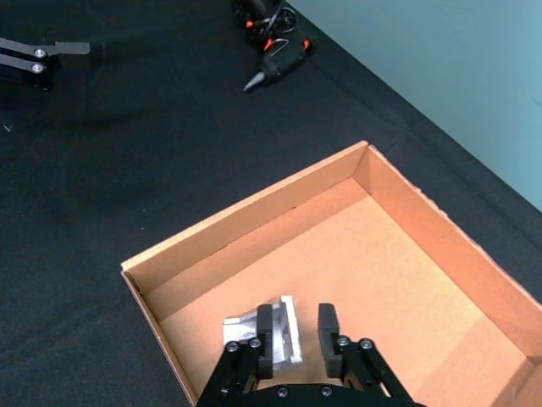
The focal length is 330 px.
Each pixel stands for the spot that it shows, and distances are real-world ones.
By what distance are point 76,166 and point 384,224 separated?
0.829ft

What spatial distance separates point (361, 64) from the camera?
399mm

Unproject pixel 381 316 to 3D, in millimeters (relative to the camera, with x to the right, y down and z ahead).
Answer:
(77, 78, 229)

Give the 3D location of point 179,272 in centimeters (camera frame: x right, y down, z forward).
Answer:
(-6.1, 4.6, 22.4)

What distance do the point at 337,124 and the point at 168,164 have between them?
6.63 inches

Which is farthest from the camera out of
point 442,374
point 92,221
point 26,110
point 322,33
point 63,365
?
point 322,33

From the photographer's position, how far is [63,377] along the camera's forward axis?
0.609 ft

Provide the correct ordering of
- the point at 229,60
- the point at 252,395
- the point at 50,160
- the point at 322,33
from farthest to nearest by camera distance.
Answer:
1. the point at 322,33
2. the point at 229,60
3. the point at 50,160
4. the point at 252,395

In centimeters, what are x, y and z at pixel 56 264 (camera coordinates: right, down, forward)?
(-14.2, 4.0, 22.0)

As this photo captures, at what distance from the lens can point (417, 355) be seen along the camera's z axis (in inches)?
8.57

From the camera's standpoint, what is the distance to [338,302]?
0.756 ft

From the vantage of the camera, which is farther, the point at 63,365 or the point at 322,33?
the point at 322,33

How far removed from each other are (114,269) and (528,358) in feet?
0.948

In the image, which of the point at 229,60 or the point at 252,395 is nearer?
the point at 252,395

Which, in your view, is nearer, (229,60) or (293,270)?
(293,270)

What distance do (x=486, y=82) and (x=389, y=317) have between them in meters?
0.273

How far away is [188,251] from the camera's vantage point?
0.699ft

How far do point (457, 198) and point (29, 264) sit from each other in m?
0.342

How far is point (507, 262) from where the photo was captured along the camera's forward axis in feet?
0.890

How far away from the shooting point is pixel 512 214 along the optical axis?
298 mm

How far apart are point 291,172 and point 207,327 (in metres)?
0.146

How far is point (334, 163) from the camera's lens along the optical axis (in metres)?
0.254

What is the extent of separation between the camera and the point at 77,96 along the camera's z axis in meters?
0.306
